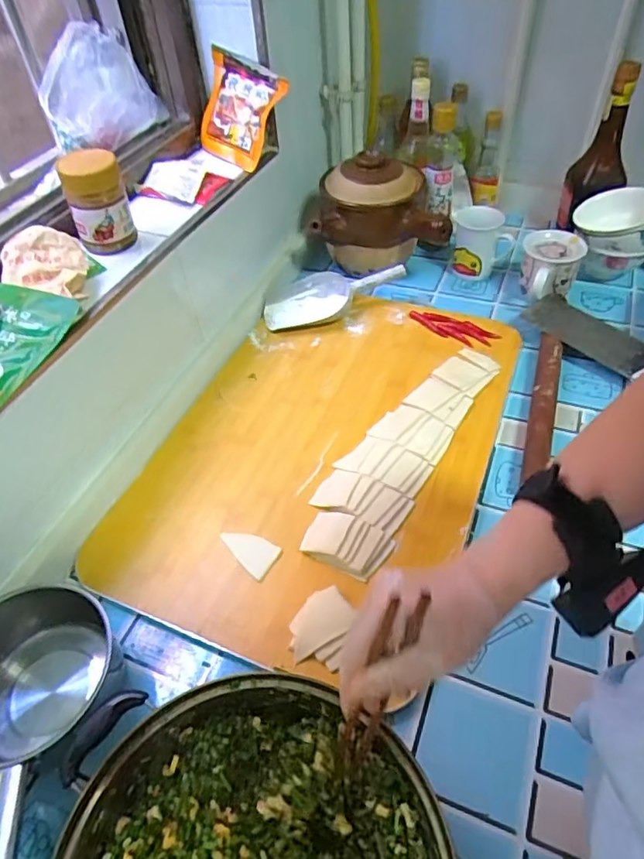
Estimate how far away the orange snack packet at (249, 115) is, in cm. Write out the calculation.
Edge pixels: (253, 62), (215, 156)
True size ≈ 14.5 cm
Size in pixels = √((253 − 215)² + (156 − 62)²) = 101 px
Focal length ≈ 550 px
Distance from the camera = focal length × true size / size in pixels = 550 × 14.5 / 101 = 79.0 cm
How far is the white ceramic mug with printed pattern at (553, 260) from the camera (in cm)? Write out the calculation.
Edge pixels: (540, 229), (540, 298)
True size ≈ 10.7 cm
Size in pixels = 298 − 229 = 69 px
Distance from the camera = focal length × true size / size in pixels = 550 × 10.7 / 69 = 85.3 cm
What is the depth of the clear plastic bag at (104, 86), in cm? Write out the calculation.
Edge pixels: (67, 24), (134, 138)
True size ≈ 18.2 cm
Size in pixels = √((134 − 67)² + (138 − 24)²) = 132 px
Distance from the camera = focal length × true size / size in pixels = 550 × 18.2 / 132 = 75.8 cm
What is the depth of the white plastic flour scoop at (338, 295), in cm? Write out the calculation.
Edge pixels: (268, 301), (402, 277)
True size ≈ 21.3 cm
Size in pixels = √((402 − 268)² + (301 − 277)²) = 136 px
Distance from the camera = focal length × true size / size in pixels = 550 × 21.3 / 136 = 86.1 cm
